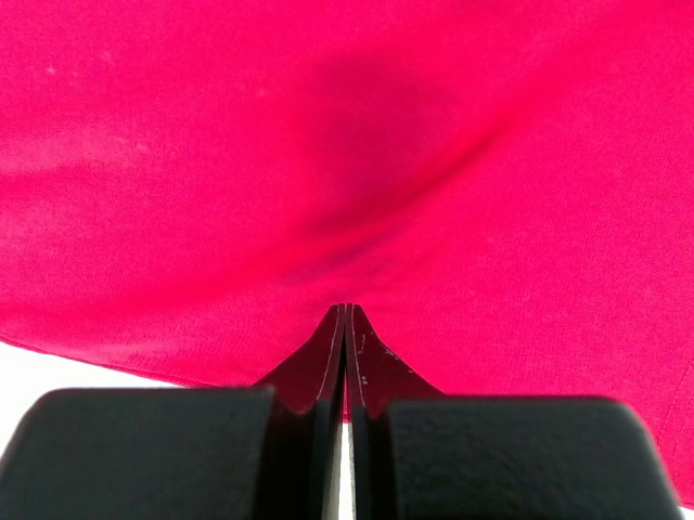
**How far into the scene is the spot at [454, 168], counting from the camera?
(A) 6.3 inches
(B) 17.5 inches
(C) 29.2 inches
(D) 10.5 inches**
A

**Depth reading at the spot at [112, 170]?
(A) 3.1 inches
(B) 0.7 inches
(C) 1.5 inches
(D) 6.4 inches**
D

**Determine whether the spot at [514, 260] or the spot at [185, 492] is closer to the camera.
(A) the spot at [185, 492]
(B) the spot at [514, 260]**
A

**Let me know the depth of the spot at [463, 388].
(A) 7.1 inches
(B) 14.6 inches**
A

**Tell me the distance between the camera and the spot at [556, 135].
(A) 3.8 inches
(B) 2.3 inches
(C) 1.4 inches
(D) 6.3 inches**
D

